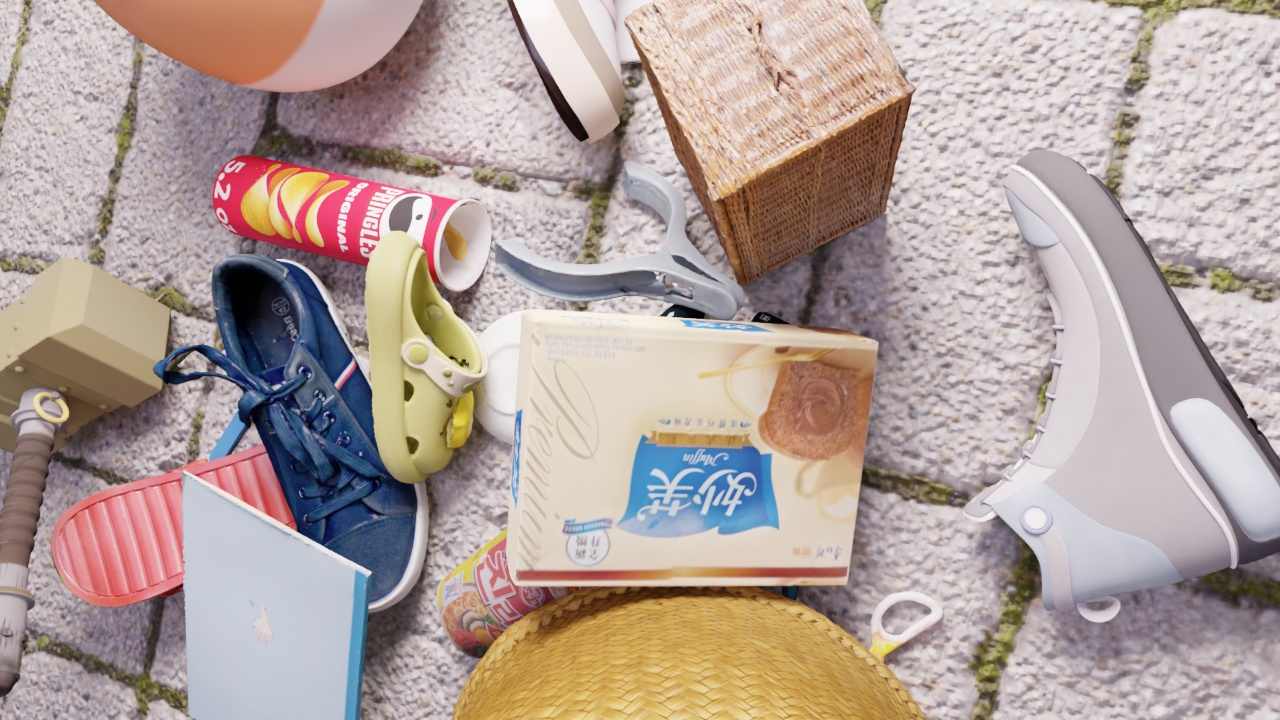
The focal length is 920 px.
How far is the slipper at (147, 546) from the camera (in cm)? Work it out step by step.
Edge pixels: (55, 568), (284, 495)
Real size across the line of sight ~ 20.0 cm
Size in pixels = sqrt((284 - 55)**2 + (568 - 495)**2) = 240 px
Depth = focal length * real size / size in pixels = 920 * 20.0 / 240 = 76.7 cm
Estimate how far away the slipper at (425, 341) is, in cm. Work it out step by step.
Edge pixels: (403, 232), (419, 482)
Real size across the line of sight ~ 18.1 cm
Size in pixels = sqrt((419 - 403)**2 + (482 - 232)**2) = 251 px
Depth = focal length * real size / size in pixels = 920 * 18.1 / 251 = 66.3 cm
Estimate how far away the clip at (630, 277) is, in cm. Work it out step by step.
Edge pixels: (496, 264), (710, 264)
Real size across the line of sight ~ 14.0 cm
Size in pixels = 710 - 496 = 214 px
Depth = focal length * real size / size in pixels = 920 * 14.0 / 214 = 60.2 cm
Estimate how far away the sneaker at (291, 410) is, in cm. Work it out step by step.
Edge pixels: (212, 277), (424, 555)
Real size across the line of sight ~ 25.9 cm
Size in pixels = sqrt((424 - 212)**2 + (555 - 277)**2) = 350 px
Depth = focal length * real size / size in pixels = 920 * 25.9 / 350 = 68.1 cm
